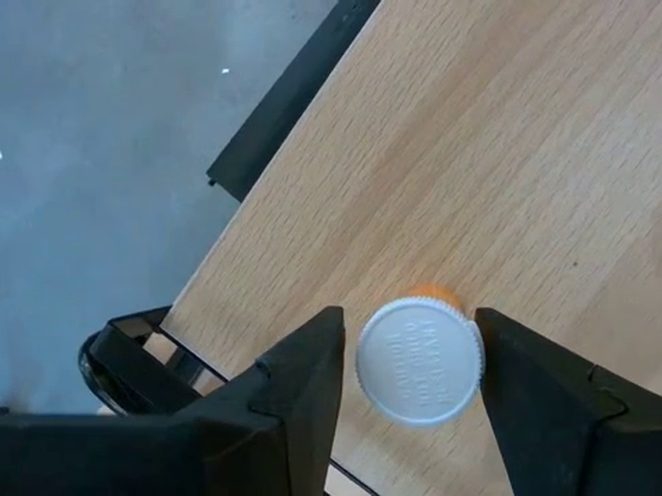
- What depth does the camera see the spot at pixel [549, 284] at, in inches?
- 5.6 in
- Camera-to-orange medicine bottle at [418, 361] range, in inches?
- 3.3 in
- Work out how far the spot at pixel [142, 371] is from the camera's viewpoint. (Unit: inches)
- 5.4 in
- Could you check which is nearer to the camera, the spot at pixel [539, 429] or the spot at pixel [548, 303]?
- The spot at pixel [539, 429]
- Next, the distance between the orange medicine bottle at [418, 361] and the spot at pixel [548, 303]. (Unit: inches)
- 3.1 in
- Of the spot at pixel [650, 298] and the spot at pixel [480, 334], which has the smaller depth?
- The spot at pixel [480, 334]
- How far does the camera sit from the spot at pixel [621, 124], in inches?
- 5.3 in
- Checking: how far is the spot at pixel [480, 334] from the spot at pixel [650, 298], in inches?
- 3.4 in
